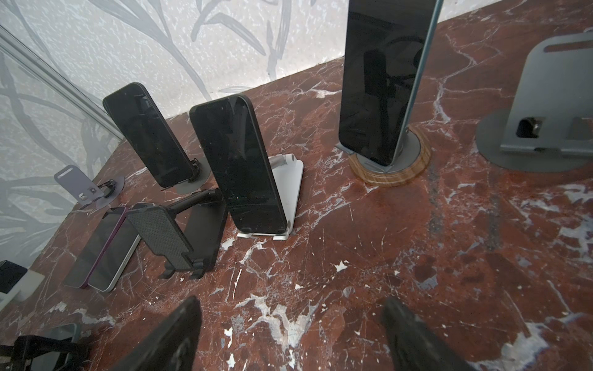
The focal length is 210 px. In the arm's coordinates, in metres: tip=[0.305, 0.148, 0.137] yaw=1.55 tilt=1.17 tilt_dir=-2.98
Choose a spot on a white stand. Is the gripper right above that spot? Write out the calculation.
White stand: at (291, 192)
Going straight down, the gripper lands at: (344, 333)
Gap right in the image ≈ -0.041 m
Gap up in the image ≈ 0.150 m
Image right, in the arm's axes = (cos(yaw), sin(yaw)) = (cos(1.55), sin(1.55)) = (0.021, 1.000)
Image up, in the arm's axes = (-sin(yaw), cos(yaw)) = (-1.000, 0.021)
Move = gap right × image right + gap up × image up = -0.041 × (0.021, 1.000) + 0.150 × (-1.000, 0.021) = (-0.151, -0.038) m
Target = tip + move = (0.305, 0.148) + (-0.151, -0.038) = (0.154, 0.110) m
Distance to move = √((-0.151)² + (-0.038)²) = 0.156 m
Lined up (within 0.02 m)? 0.156 ≥ 0.02, so no
